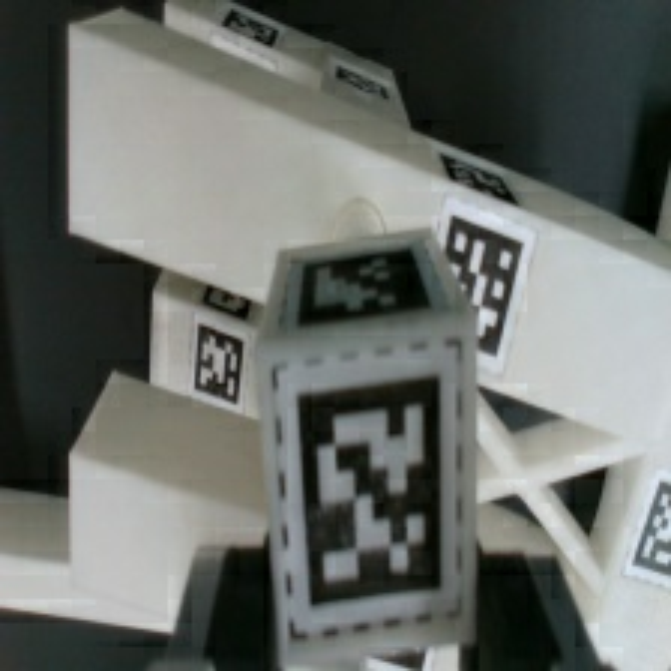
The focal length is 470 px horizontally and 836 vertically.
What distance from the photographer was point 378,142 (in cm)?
12.7

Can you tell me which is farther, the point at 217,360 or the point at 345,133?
the point at 217,360

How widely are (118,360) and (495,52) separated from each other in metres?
0.199

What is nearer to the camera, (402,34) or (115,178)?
(115,178)

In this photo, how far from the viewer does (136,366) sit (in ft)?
0.794

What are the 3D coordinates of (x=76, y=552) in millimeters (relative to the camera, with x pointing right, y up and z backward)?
(-83, -39, -149)

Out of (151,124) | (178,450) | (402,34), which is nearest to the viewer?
(151,124)

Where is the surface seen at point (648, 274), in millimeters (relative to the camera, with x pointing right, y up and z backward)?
(85, 9, -130)

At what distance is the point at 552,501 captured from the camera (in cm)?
15.7

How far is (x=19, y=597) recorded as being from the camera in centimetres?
22.3

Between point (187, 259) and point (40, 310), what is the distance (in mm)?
149

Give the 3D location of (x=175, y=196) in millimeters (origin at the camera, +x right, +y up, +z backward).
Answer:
(-44, 20, -126)

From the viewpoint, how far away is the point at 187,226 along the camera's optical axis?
127 millimetres

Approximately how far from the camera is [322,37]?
0.205 m

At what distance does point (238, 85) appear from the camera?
0.123 m

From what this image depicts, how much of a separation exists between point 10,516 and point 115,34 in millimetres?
178

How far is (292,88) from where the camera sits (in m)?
0.132

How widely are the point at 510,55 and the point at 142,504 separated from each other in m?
0.178

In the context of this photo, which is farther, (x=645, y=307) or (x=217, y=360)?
(x=217, y=360)

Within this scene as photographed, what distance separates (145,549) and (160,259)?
0.054m

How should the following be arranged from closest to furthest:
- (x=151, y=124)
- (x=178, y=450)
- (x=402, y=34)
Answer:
(x=151, y=124) < (x=178, y=450) < (x=402, y=34)

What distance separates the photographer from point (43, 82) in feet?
0.684
